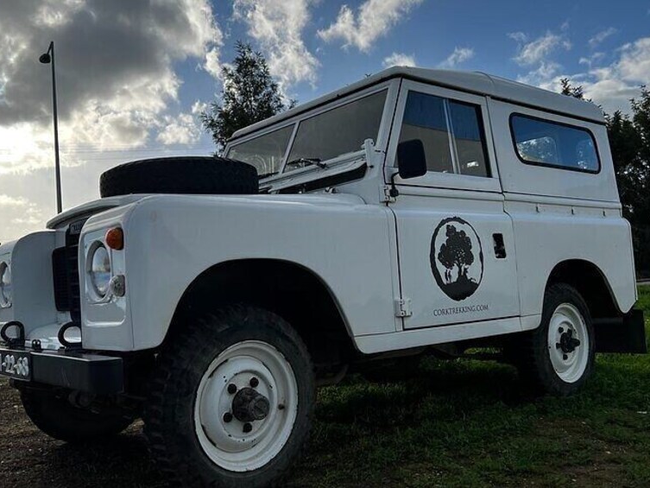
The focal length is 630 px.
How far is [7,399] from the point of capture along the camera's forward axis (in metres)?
5.80

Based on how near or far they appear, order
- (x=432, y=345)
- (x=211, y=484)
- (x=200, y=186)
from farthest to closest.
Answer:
(x=432, y=345) → (x=200, y=186) → (x=211, y=484)

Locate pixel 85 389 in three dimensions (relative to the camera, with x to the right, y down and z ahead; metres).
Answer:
(-1.02, 0.61, 2.66)

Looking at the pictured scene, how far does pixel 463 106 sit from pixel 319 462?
271 centimetres

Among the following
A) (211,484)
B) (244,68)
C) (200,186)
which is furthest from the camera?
(244,68)

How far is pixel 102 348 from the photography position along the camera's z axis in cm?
283

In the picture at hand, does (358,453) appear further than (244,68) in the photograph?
No

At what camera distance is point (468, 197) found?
4.43 meters

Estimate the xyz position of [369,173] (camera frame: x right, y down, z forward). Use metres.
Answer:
(0.27, -0.44, 3.89)

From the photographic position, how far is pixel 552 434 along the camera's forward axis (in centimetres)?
410

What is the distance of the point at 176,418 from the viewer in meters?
2.77

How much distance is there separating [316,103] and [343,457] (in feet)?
8.18

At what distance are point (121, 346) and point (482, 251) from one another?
2574 mm

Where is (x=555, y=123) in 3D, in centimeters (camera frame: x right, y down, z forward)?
(198, -103, 547)

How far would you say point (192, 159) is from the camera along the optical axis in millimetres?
3498

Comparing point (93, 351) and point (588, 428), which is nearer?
point (93, 351)

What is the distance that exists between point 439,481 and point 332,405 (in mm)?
1964

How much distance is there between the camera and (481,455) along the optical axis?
3656mm

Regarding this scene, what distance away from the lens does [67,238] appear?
362 centimetres

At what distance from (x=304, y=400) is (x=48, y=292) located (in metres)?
1.73

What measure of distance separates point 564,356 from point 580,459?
1.76 m

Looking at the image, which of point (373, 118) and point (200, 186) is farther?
point (373, 118)

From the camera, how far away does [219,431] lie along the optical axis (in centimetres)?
298
